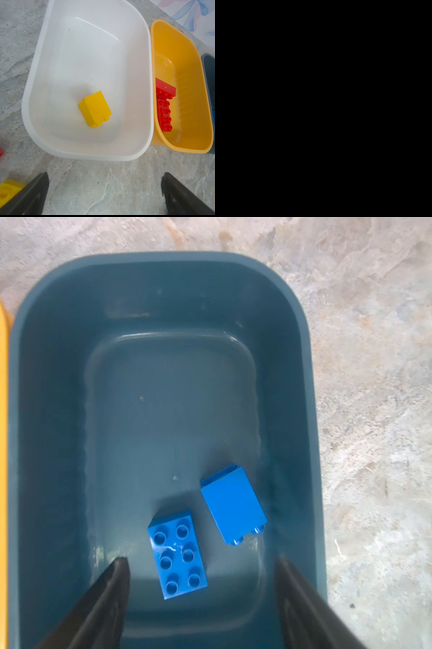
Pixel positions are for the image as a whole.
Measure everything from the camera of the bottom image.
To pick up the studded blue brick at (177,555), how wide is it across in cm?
The physical width of the studded blue brick at (177,555) comes out to 3.2 cm.
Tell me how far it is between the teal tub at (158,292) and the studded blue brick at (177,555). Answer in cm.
A straight line from the teal tub at (158,292) to the studded blue brick at (177,555) would be 16.6 cm long.
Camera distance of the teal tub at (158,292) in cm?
The z-distance from the camera to the teal tub at (158,292) is 15.5 cm.
